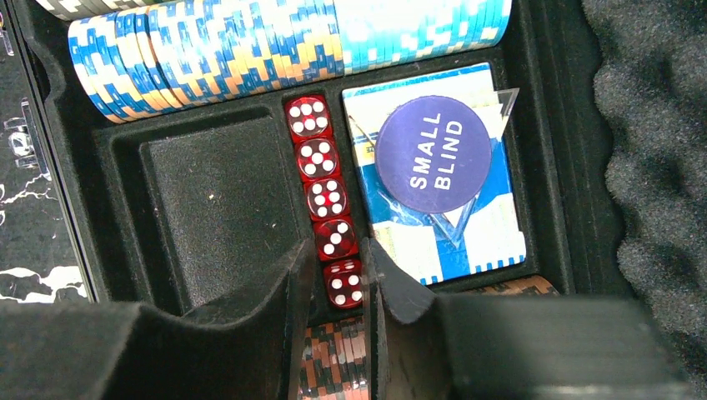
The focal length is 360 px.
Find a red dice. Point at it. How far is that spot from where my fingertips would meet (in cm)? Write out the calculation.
Where the fingertips would meet: pixel (334, 246), depth ≈ 14.9 cm
Red dice: pixel (342, 272), depth ≈ 15.9 cm
Ahead = object depth − fingertip depth = 15.9 − 14.9 = 1.0 cm
Right of the fingertips ≈ 0.3 cm
Down from the fingertips ≈ 1.3 cm
Total distance = √(ahead² + right² + down²) = √(1.0² + 0.3² + 1.3²) = 1.7 cm
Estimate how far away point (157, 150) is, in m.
0.169
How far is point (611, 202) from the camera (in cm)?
14.9
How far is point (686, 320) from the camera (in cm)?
13.3
